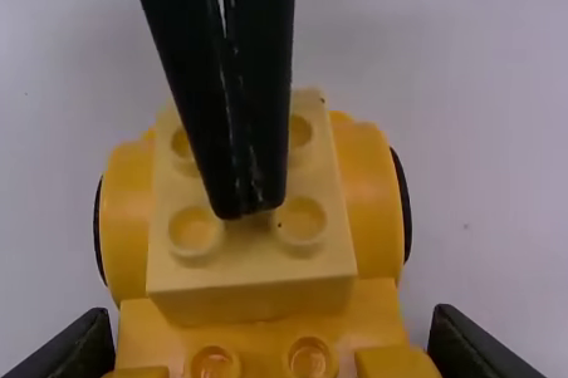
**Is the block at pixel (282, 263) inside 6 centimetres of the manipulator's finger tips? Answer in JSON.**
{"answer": true}

